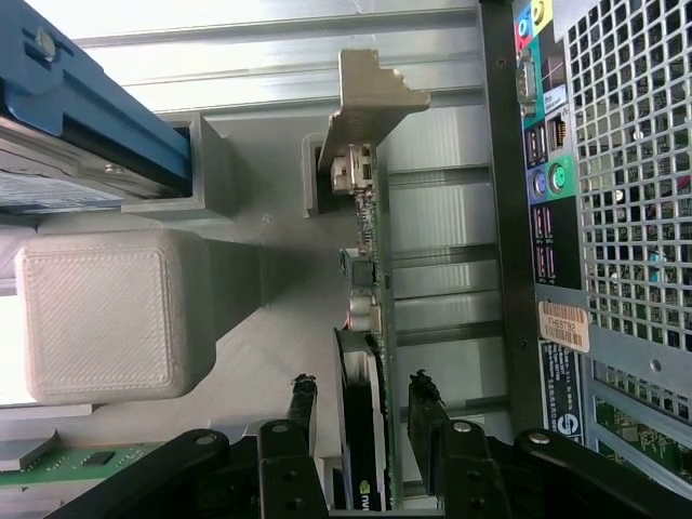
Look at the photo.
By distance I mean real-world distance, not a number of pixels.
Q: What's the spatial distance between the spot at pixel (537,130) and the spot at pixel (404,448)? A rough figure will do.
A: around 17 centimetres
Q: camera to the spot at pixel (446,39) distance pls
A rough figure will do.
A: around 21 centimetres
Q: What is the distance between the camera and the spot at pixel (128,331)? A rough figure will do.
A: around 7 centimetres
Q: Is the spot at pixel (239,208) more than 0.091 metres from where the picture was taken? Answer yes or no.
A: yes
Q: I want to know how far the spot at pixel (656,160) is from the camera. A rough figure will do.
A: around 12 centimetres
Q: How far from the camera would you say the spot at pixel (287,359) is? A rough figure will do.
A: around 21 centimetres
